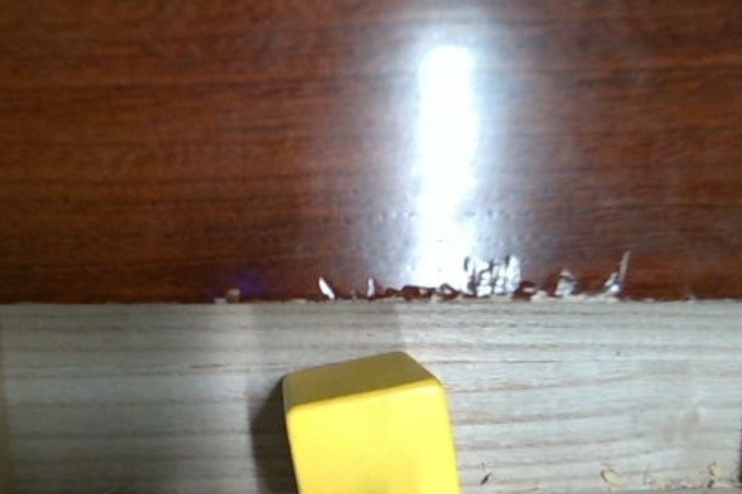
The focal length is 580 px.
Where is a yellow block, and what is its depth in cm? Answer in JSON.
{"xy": [366, 419], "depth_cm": 18.0}
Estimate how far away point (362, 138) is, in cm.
12.9
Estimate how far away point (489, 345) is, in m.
0.227
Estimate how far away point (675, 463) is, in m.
0.238
